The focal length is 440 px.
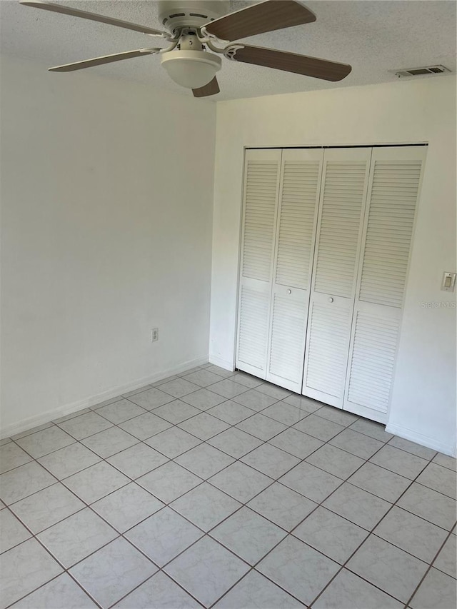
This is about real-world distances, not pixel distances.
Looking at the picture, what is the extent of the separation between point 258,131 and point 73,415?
2.50 metres

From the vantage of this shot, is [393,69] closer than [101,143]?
Yes

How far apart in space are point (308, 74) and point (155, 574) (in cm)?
215

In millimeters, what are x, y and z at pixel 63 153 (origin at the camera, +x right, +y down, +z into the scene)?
(-1024, -933, 2738)

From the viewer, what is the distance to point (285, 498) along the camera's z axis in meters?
2.36

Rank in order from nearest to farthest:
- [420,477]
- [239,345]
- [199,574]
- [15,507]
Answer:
[199,574] → [15,507] → [420,477] → [239,345]

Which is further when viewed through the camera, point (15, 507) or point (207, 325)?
point (207, 325)

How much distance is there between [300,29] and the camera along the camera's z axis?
184 cm

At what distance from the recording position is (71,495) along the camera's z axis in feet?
7.57

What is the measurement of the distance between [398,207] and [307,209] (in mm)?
663

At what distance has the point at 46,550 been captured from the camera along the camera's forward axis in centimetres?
196

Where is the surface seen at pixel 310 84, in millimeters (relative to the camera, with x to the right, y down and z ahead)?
(525, -1411, 2836)

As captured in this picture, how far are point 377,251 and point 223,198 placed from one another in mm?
1419

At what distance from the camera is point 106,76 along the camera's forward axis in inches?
112

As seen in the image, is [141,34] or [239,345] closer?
[141,34]

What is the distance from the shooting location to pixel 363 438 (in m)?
2.97

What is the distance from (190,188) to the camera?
11.8ft

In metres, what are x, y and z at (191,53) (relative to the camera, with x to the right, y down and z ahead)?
(-0.13, -0.87, 1.54)

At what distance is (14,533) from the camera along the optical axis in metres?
2.04

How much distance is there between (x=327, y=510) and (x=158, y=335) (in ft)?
6.24

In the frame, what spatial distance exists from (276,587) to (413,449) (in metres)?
1.46

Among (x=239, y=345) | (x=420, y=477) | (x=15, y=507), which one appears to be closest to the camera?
(x=15, y=507)

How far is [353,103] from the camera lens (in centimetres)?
288
